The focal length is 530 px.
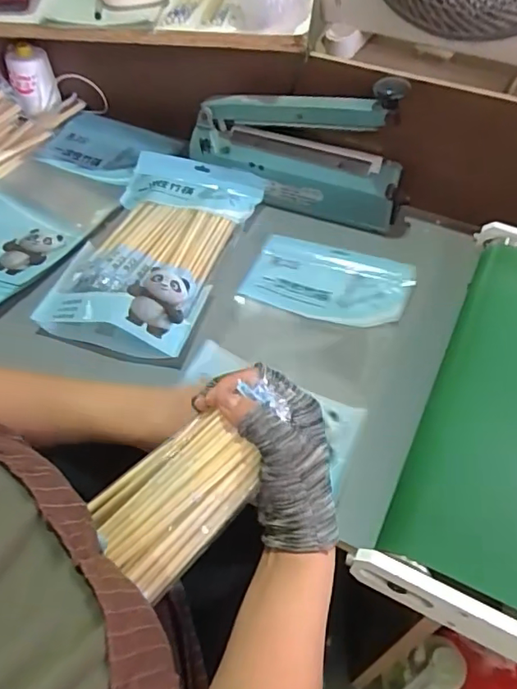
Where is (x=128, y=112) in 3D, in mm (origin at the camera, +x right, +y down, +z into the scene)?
(-217, -386, 890)

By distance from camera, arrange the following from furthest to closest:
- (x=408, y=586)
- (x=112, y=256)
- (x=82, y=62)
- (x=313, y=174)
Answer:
(x=82, y=62) → (x=313, y=174) → (x=112, y=256) → (x=408, y=586)

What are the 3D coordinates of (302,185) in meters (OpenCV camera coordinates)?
(0.061, -0.220, 0.740)

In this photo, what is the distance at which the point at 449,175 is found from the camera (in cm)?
71.9

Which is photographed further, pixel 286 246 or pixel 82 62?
pixel 82 62

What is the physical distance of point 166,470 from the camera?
376 millimetres

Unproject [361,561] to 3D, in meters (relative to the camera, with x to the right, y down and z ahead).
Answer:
(0.075, 0.159, 0.391)

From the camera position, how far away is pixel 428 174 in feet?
2.401

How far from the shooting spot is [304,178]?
73.4 centimetres

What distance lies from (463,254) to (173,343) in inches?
14.27

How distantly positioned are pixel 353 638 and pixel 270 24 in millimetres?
946

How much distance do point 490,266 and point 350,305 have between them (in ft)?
0.530

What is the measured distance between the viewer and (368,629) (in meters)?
0.904

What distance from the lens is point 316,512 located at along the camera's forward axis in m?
0.349

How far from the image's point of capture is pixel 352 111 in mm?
670

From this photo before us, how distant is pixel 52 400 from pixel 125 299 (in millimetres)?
166

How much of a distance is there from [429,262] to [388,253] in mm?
57

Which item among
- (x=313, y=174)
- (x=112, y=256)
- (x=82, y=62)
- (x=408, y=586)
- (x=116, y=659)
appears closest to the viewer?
(x=116, y=659)

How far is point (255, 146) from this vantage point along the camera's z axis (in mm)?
754

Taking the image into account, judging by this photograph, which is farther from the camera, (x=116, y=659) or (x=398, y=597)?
(x=398, y=597)

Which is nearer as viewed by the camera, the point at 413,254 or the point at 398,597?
the point at 398,597

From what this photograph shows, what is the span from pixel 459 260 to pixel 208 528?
1.480ft

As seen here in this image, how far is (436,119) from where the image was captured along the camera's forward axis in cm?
68.1
